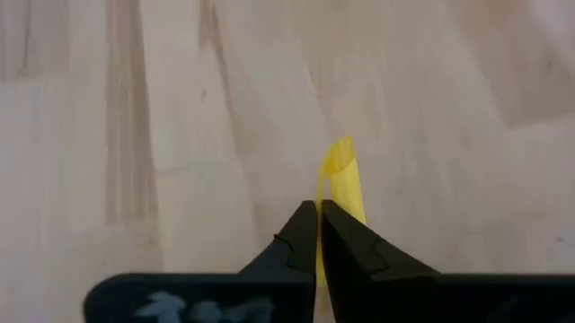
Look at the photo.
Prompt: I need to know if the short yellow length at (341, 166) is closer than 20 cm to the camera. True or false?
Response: true

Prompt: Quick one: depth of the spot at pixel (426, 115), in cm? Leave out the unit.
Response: 16.1

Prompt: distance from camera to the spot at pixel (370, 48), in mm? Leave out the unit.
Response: 176

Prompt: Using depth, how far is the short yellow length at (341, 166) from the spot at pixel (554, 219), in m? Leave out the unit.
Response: 0.106

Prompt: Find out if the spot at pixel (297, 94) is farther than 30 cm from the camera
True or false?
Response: false

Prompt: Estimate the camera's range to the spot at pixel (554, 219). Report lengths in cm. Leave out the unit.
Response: 14.0

